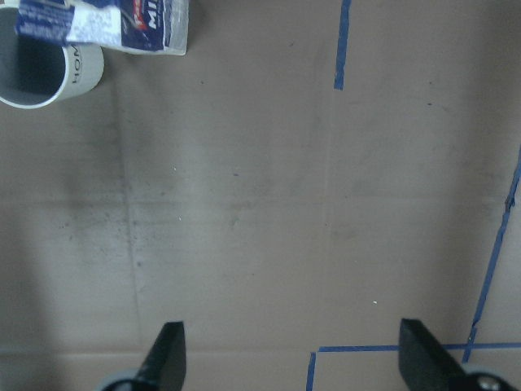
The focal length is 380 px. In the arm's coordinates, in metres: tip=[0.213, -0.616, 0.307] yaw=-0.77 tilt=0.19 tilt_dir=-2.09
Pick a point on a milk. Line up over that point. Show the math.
Milk: pixel (121, 28)
Going straight down, the gripper lands at: (261, 172)
Error right in the picture: about -0.089 m
Error up in the picture: about 0.136 m
Picture right, in the arm's axes = (cos(yaw), sin(yaw)) = (cos(-0.77), sin(-0.77)) = (0.718, -0.696)
Picture up, in the arm's axes = (-sin(yaw), cos(yaw)) = (0.696, 0.718)
Move = error right * picture right + error up * picture up = -0.089 * (0.718, -0.696) + 0.136 * (0.696, 0.718) = (0.031, 0.160) m
New position = tip + move = (0.213, -0.616) + (0.031, 0.160) = (0.244, -0.456) m
Distance to move = sqrt(0.031^2 + 0.160^2) = 0.163 m
Lined up before moving (within 0.02 m)? 0.163 >= 0.02, so no
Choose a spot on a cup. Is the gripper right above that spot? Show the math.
Cup: pixel (41, 72)
Going straight down, the gripper lands at: (261, 172)
Error right in the picture: about -0.227 m
Error up in the picture: about 0.119 m
Picture right, in the arm's axes = (cos(yaw), sin(yaw)) = (cos(-0.77), sin(-0.77)) = (0.718, -0.696)
Picture up, in the arm's axes = (-sin(yaw), cos(yaw)) = (0.696, 0.718)
Move = error right * picture right + error up * picture up = -0.227 * (0.718, -0.696) + 0.119 * (0.696, 0.718) = (-0.080, 0.243) m
New position = tip + move = (0.213, -0.616) + (-0.080, 0.243) = (0.133, -0.373) m
Distance to move = sqrt((-0.080)^2 + 0.243^2) = 0.256 m
Lined up (within 0.02 m)? 0.256 >= 0.02, so no
